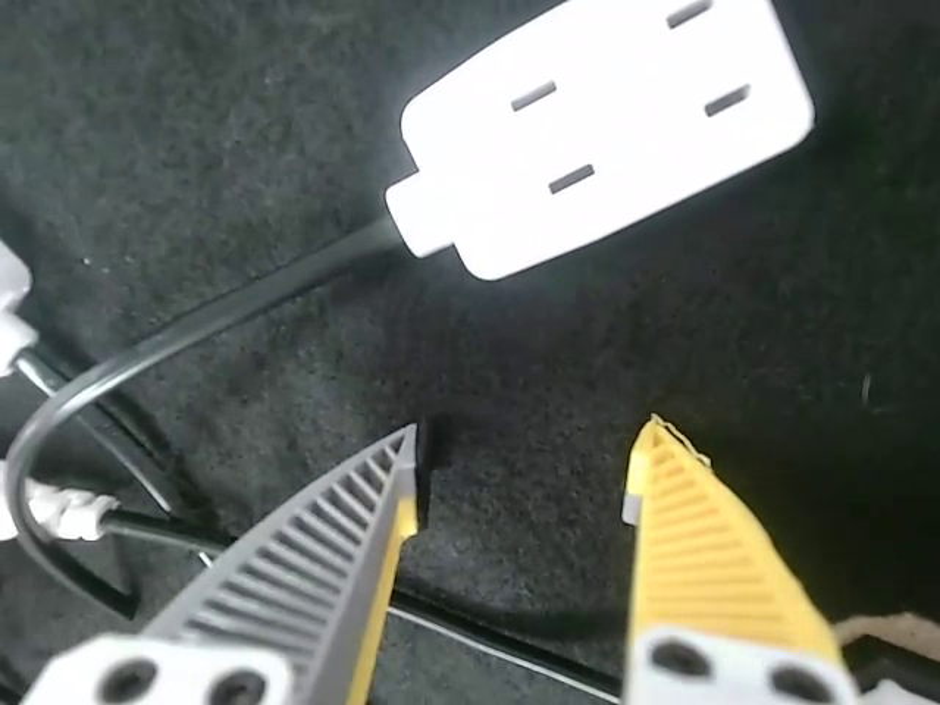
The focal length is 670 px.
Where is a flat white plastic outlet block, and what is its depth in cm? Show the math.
Pixel: (602, 118)
Opposite edges: (389, 210), (780, 27)
Span in pixels = √((780 - 389)² + (210 - 27)²) = 432 px
Actual span ≈ 5.7 cm
Distance from the camera = focal length · actual span / span in pixels = 670 · 5.7 / 432 = 8.8 cm
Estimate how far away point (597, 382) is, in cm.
12.0
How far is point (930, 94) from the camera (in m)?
0.100
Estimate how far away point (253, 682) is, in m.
0.071
